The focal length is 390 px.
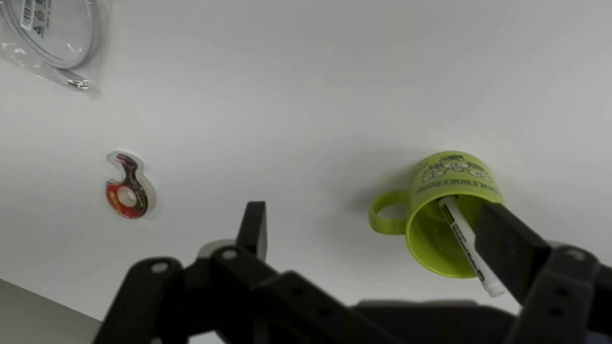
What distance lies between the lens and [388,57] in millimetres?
375

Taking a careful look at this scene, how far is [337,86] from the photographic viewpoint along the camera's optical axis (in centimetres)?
39.9

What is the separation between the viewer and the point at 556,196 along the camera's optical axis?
390 millimetres

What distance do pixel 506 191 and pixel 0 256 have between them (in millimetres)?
773

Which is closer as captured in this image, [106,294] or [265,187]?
[265,187]

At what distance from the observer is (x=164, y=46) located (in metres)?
0.428

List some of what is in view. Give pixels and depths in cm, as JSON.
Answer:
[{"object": "tape dispenser", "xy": [129, 187], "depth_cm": 52.0}, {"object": "white barrel", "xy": [465, 237], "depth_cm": 33.9}]

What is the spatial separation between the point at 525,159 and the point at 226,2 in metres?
0.330

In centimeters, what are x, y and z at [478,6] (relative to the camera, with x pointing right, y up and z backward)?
(14.8, 14.3, -34.1)

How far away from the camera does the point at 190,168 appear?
48.6 centimetres

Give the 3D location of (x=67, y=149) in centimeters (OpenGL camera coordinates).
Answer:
(-31.9, 3.0, -52.3)

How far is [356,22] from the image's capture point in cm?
36.9

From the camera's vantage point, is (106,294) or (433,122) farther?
(106,294)

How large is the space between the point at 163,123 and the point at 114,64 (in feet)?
0.281

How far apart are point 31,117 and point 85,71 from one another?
123 millimetres

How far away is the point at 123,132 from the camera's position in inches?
19.23

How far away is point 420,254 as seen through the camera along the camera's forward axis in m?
0.352

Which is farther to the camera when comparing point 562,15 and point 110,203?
point 110,203
